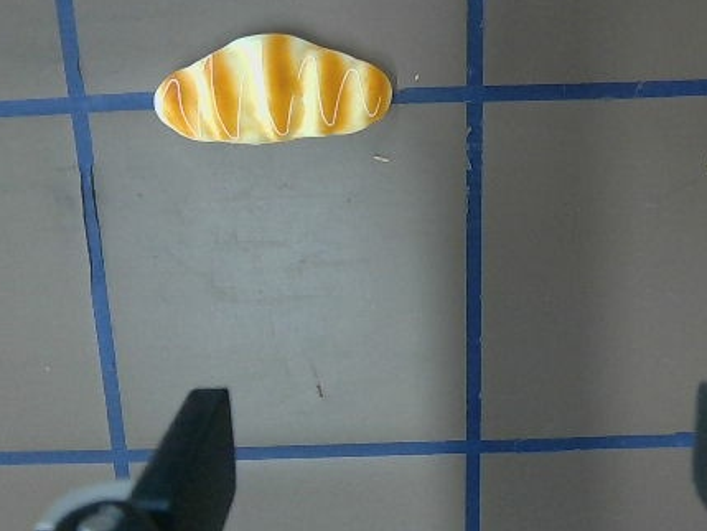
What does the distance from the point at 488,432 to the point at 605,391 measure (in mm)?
82

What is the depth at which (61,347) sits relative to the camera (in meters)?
0.52

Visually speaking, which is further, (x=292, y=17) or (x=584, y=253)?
(x=584, y=253)

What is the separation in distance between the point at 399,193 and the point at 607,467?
0.780 feet

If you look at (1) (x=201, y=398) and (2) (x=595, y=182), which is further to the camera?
(2) (x=595, y=182)

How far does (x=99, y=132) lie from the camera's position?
471mm

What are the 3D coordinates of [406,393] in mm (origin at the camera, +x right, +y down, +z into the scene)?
(35, 84, 514)

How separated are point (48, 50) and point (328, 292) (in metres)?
0.22

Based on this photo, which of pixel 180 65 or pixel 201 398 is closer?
pixel 201 398

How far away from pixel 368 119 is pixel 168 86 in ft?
0.37

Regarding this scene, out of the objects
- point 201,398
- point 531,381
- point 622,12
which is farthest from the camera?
point 531,381

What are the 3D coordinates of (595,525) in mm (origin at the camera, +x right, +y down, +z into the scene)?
(169, 180, 539)

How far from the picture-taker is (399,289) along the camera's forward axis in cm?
49.2

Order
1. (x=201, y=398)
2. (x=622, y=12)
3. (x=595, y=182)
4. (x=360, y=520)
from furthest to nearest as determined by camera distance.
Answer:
(x=360, y=520) > (x=595, y=182) > (x=622, y=12) > (x=201, y=398)

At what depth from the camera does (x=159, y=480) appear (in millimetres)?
115

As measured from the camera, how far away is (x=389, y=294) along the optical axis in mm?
493

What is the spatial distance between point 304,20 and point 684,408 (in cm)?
35.0

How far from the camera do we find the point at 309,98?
42.7 cm

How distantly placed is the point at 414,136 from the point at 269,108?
0.09m

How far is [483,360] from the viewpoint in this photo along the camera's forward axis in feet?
1.65

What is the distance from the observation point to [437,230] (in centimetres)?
47.8

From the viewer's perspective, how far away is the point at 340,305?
0.50 meters

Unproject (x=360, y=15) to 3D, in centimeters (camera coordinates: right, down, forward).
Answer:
(0.4, -14.5, 44.0)
